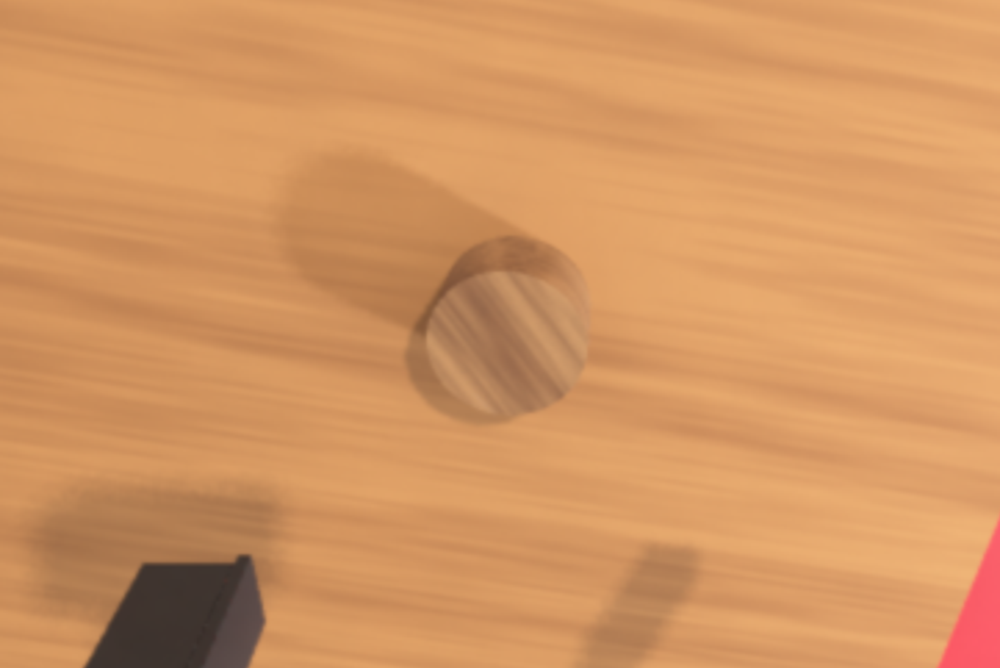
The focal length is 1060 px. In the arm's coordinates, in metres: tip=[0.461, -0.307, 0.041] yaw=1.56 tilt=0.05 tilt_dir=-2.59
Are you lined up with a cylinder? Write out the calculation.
Cylinder: pixel (511, 325)
Where the gripper would land: (663, 220)
Error right in the picture ~ -0.034 m
Error up in the picture ~ -0.017 m
Picture right, in the arm's axes = (cos(yaw), sin(yaw)) = (cos(1.56), sin(1.56)) = (0.011, 1.000)
Picture up, in the arm's axes = (-sin(yaw), cos(yaw)) = (-1.000, 0.011)
Move = error right * picture right + error up * picture up = -0.034 * (0.011, 1.000) + (-0.017) * (-1.000, 0.011) = (0.017, -0.034) m
New position = tip + move = (0.461, -0.307) + (0.017, -0.034) = (0.478, -0.341) m
Length of the move = sqrt(0.017**2 + (-0.034)**2) = 0.038 m
Lined up (within 0.02 m)? 0.038 >= 0.02, so no
